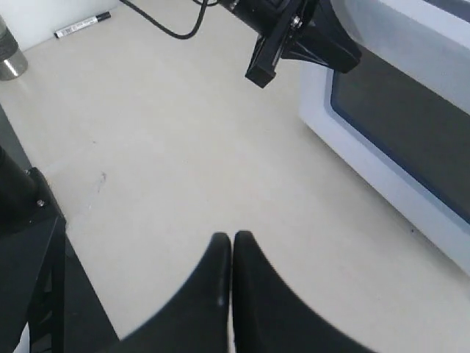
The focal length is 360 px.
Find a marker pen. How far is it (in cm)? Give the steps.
Position in the image: (83, 24)
Edge pixels: (54, 35), (109, 13)
Size in pixels = √((109 - 54)² + (35 - 13)²) = 59 px
Real size ≈ 14.0 cm
Distance from the camera = focal length × real size / size in pixels = 360 × 14.0 / 59 = 85.4 cm
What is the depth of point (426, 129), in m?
0.396
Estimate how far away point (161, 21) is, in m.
0.849
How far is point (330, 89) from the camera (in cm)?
50.1
